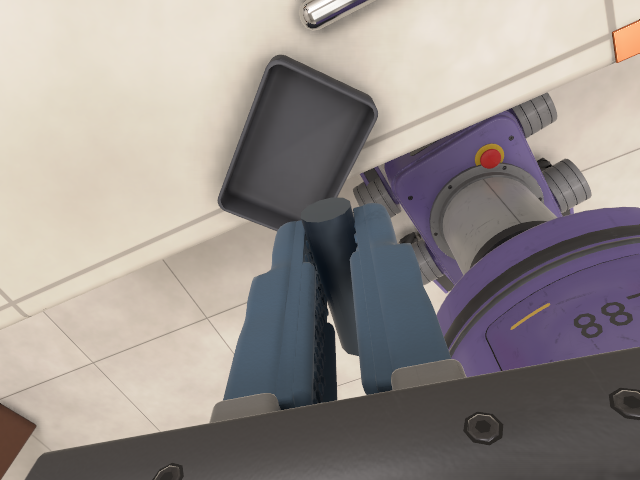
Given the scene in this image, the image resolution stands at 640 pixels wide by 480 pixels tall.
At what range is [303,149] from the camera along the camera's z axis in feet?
1.258

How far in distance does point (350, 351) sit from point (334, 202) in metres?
0.054

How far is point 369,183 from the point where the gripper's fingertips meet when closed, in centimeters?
72.2

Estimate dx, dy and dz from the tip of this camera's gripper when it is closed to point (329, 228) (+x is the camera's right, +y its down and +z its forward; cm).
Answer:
(-0.4, -0.6, -2.1)

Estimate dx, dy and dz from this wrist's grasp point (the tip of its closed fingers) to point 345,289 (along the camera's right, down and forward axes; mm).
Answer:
(2, 13, -10)

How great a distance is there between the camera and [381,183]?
0.846 metres

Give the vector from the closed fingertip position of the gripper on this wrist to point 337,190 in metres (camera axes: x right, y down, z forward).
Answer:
(0.008, -0.043, 0.215)

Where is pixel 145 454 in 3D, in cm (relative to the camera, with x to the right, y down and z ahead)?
(-2.6, 3.2, 6.7)

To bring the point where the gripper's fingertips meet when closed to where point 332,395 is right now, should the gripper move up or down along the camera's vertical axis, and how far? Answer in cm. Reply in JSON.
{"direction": "down", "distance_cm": 3.6}

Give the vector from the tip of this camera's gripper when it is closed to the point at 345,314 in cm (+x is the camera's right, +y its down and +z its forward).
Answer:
(0.2, 2.2, -0.5)

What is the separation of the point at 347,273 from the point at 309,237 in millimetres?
16

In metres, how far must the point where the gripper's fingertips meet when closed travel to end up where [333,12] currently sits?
0.230

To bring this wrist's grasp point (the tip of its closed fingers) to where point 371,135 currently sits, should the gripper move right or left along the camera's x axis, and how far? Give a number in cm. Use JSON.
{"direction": "right", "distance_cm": 3.7}

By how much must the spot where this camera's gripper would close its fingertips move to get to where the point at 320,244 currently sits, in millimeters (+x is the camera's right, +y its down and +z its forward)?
(-6, -1, -17)

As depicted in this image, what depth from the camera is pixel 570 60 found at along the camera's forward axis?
35.1 cm

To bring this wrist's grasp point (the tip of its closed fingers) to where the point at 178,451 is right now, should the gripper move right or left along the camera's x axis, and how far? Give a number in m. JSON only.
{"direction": "left", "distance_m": 0.027}

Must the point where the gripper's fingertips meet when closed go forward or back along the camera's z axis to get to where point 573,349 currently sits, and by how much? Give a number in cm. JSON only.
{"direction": "forward", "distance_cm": 16.4}

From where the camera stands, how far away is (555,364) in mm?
62

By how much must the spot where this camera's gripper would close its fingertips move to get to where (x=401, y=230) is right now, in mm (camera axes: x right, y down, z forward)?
(223, -30, 1111)
